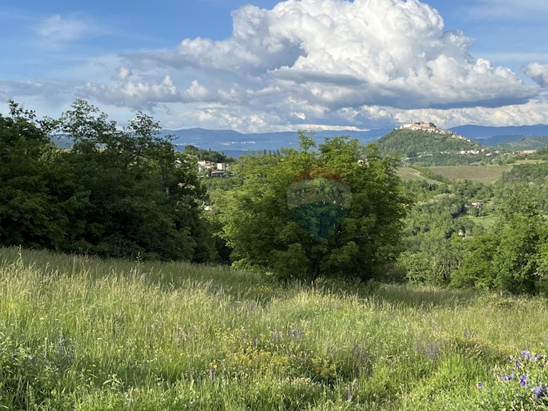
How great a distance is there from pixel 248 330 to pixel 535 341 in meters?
4.11

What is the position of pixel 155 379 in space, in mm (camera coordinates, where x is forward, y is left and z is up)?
(4064, 933, -1386)

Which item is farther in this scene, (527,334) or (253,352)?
(527,334)

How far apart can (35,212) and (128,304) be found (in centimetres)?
1611

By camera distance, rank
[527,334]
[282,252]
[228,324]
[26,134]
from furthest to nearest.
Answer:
[26,134], [282,252], [527,334], [228,324]

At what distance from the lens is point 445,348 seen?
18.6 feet

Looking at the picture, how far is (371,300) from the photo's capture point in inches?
410

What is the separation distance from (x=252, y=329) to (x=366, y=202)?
7.87 meters

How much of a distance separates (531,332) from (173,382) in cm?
623

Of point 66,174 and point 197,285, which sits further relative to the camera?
point 66,174

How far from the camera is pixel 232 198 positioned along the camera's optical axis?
13.9m

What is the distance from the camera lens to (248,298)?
9.81m

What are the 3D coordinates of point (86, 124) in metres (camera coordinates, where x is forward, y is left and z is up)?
(29.09, 10.45, 4.52)

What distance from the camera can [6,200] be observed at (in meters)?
20.1

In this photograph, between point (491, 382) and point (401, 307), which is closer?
point (491, 382)

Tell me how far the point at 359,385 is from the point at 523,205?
5978cm

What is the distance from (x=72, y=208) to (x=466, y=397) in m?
22.4

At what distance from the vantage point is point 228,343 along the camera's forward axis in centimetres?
509

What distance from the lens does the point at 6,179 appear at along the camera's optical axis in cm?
2223

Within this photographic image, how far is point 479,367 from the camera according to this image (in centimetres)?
506

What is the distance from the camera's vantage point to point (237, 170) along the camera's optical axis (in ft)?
48.4

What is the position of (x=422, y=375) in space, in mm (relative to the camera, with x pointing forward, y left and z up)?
(4960, -1515, -1732)

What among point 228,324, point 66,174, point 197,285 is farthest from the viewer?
point 66,174
